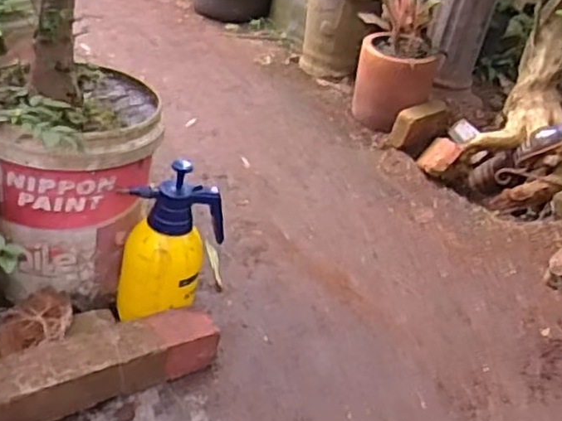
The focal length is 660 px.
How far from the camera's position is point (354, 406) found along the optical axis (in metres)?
1.09

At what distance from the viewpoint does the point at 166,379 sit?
3.441 ft

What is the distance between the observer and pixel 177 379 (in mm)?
1066

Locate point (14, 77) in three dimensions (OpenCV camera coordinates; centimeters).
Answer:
(-42.3, -21.2, 103.2)

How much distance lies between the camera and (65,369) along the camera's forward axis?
92.8cm

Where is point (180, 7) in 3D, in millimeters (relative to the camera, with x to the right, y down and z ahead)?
(-364, -736, 2356)

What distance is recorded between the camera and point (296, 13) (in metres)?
2.24

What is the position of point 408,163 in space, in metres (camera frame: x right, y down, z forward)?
(0.333, -0.125, 1.737)

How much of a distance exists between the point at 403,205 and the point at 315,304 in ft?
1.34

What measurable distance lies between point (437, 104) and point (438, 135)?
9.7 cm

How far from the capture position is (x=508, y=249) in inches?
58.40

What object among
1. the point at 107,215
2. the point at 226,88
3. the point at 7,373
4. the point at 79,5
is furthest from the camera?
the point at 79,5

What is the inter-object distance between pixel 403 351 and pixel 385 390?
3.94 inches

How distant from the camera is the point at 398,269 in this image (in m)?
1.37

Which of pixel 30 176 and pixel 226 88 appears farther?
pixel 226 88

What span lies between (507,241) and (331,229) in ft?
1.33

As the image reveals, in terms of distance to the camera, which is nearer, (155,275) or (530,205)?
(155,275)

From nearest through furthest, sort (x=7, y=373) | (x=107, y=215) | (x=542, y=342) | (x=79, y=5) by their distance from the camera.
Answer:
(x=7, y=373) < (x=107, y=215) < (x=542, y=342) < (x=79, y=5)

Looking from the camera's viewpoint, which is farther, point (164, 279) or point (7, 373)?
point (164, 279)

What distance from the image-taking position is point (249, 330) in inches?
47.18

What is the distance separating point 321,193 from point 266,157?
19.4 cm

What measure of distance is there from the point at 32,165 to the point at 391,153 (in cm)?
105.5

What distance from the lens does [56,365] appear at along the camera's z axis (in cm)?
92.6
